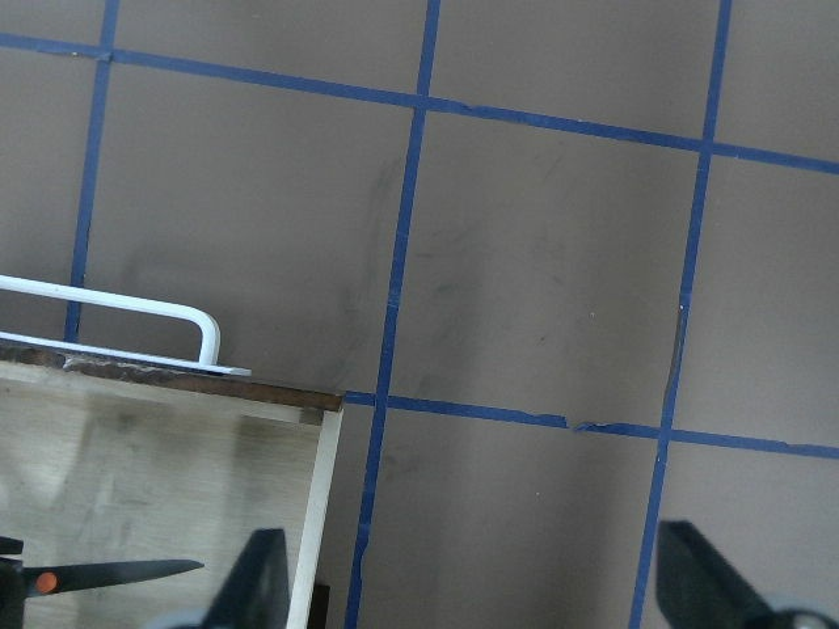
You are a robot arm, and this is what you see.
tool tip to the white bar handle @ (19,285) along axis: 7 inches.
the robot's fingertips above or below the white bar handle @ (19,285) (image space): Below.
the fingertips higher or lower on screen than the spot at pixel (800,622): Higher.
